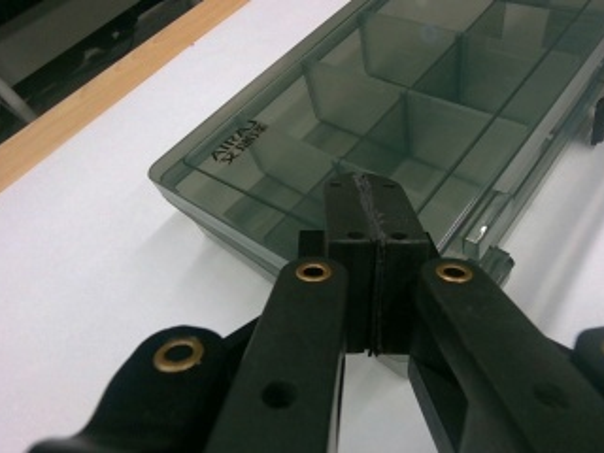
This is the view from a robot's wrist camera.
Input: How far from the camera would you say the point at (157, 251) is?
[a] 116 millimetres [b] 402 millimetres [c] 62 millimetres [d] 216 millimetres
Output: [d] 216 millimetres
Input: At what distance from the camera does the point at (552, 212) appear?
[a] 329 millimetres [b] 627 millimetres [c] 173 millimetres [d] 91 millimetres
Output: [c] 173 millimetres
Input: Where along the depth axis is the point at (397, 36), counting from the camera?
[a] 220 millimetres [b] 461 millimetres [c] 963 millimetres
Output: [a] 220 millimetres
